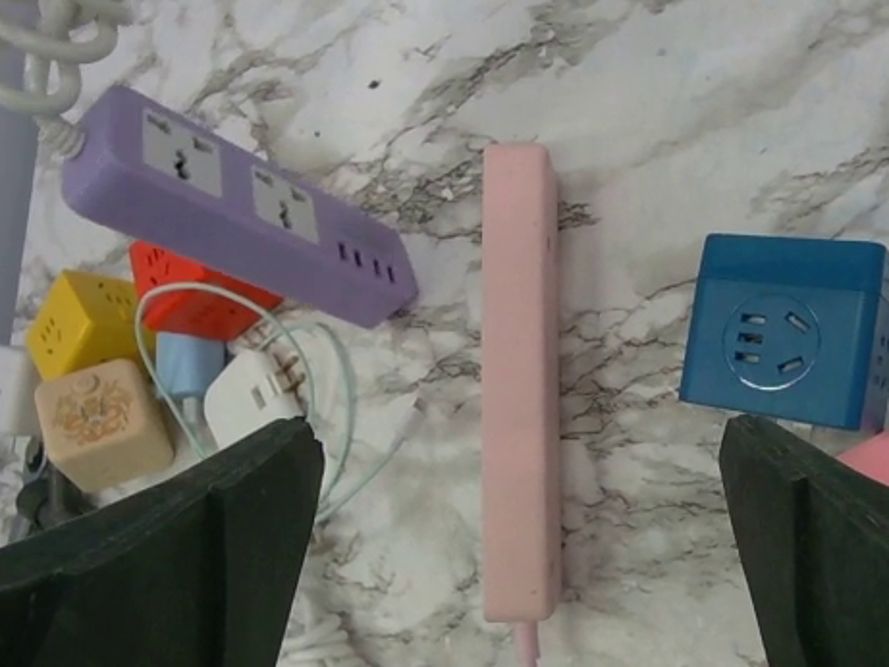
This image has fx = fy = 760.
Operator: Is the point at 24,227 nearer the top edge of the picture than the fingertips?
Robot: yes
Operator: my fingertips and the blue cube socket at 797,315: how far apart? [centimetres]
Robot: 12.5 cm
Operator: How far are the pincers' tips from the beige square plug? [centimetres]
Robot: 38.4 cm
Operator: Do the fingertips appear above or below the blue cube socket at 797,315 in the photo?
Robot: below
